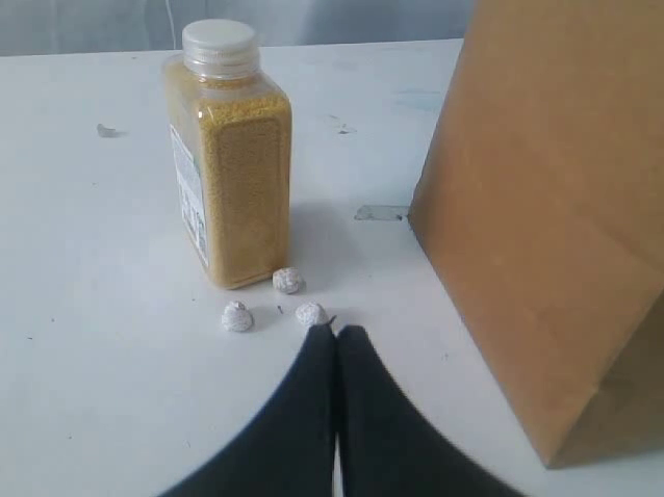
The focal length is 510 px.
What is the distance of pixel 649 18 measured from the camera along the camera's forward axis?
0.173 metres

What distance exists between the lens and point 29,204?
15.29 inches

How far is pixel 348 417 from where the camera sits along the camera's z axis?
0.271 ft

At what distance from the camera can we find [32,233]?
0.364 metres

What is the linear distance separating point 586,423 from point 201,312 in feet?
0.707

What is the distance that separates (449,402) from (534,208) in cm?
11.5

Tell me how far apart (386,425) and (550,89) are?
0.198 meters

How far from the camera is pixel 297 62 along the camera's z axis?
25.70 inches

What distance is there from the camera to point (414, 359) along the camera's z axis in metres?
0.305

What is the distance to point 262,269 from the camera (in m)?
0.336

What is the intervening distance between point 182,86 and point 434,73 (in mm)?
464

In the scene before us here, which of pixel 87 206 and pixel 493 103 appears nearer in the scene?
pixel 493 103

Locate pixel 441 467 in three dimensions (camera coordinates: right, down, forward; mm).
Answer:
(14, 28, 67)

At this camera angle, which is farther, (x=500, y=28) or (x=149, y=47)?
(x=149, y=47)

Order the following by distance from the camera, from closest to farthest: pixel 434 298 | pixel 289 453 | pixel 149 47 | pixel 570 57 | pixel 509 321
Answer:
pixel 289 453, pixel 570 57, pixel 509 321, pixel 434 298, pixel 149 47

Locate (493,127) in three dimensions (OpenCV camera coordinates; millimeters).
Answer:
(86, -65, 272)

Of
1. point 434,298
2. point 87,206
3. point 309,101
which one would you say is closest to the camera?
point 434,298

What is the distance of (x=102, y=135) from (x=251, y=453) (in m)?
0.472

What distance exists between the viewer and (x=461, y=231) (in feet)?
1.045

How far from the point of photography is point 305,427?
77mm

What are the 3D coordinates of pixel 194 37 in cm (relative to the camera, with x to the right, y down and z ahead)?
(-7.0, -10.8, 25.9)

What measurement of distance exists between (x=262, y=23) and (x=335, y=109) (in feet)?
0.819
